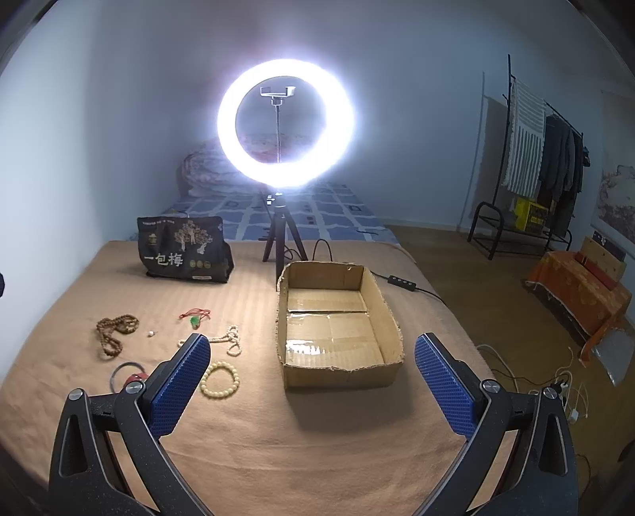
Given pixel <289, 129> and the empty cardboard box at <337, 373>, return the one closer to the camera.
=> empty cardboard box at <337, 373>
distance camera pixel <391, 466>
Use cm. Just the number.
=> 20.6
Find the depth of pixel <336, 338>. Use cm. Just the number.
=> 39.4
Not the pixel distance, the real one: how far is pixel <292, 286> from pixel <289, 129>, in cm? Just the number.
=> 31.7
